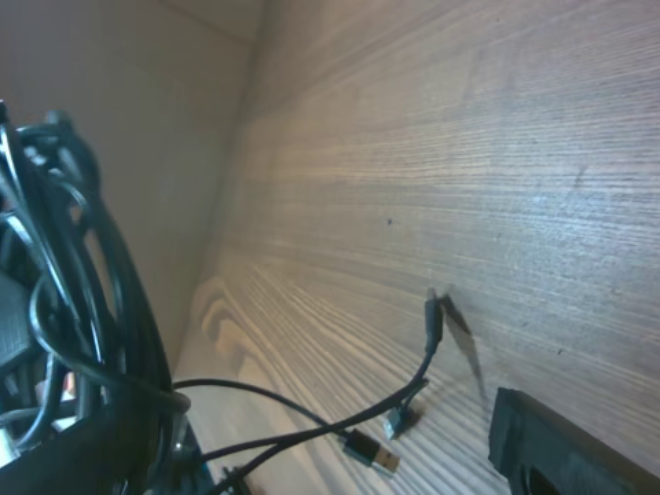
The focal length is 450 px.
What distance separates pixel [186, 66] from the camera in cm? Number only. 79.1
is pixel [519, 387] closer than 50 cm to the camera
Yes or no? yes
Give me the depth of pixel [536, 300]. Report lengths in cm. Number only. 24.1
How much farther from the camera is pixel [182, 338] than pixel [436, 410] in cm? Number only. 58.0
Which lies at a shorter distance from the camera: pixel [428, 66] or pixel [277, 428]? pixel [428, 66]
